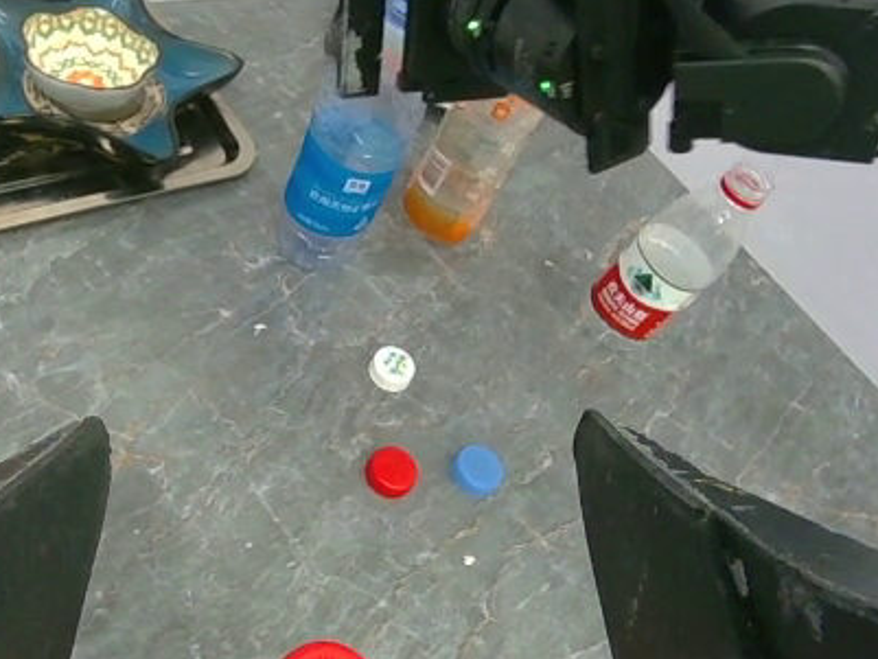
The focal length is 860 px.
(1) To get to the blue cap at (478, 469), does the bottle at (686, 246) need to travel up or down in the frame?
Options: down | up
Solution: down
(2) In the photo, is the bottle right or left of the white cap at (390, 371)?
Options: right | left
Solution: right
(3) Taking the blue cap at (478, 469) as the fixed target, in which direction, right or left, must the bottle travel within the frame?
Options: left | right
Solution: left
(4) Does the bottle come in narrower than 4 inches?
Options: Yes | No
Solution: Yes
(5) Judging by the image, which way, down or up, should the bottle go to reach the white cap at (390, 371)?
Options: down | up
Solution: down
